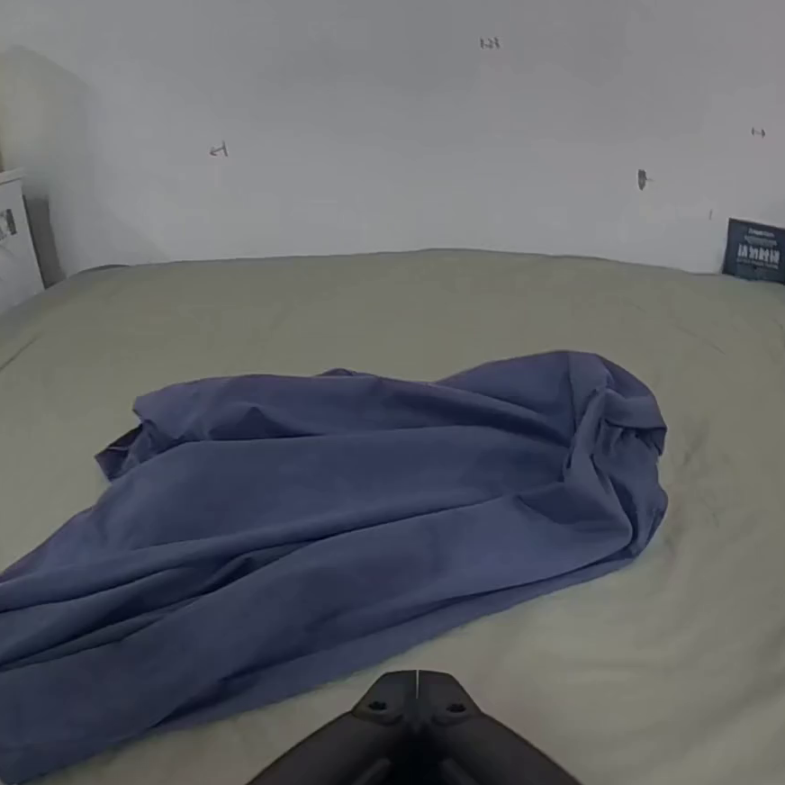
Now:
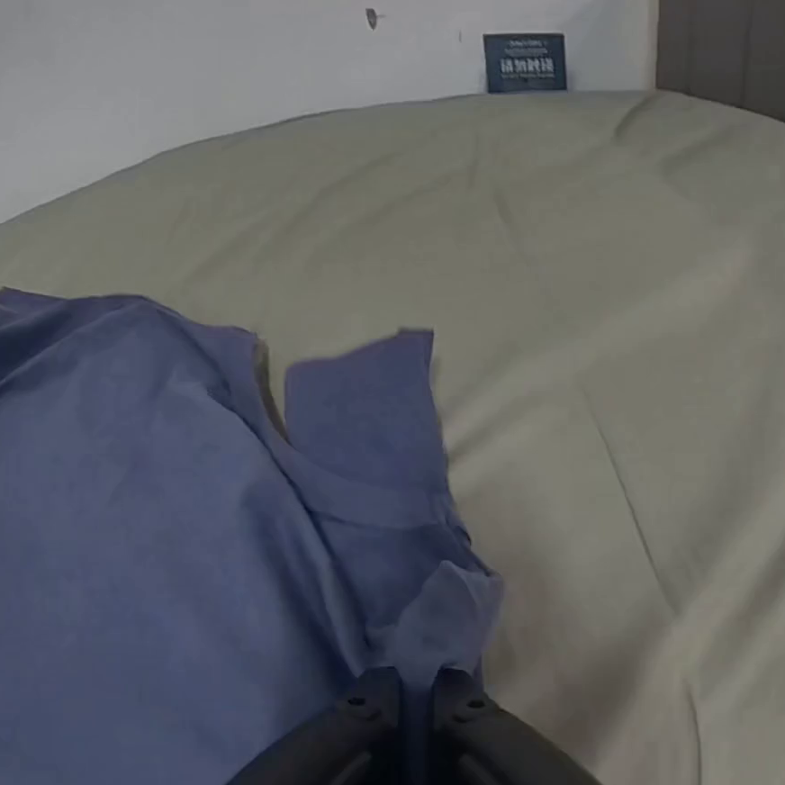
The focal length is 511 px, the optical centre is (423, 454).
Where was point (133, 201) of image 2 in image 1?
[446, 298]
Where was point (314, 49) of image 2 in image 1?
[586, 194]
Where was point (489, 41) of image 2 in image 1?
[733, 225]
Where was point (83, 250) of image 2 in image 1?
[423, 336]
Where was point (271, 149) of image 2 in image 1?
[572, 290]
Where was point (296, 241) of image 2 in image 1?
[686, 411]
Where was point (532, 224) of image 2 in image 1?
out of view
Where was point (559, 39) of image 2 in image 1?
out of view
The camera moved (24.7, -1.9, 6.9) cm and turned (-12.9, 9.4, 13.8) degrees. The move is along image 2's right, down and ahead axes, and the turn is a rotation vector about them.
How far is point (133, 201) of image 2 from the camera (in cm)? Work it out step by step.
Same point in image 1: (446, 298)
Lens distortion: too large to triangulate
Depth ~ 57.6 cm
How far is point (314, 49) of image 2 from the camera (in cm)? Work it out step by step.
Same point in image 1: (586, 194)
Lens distortion: too large to triangulate
Depth ~ 78.9 cm
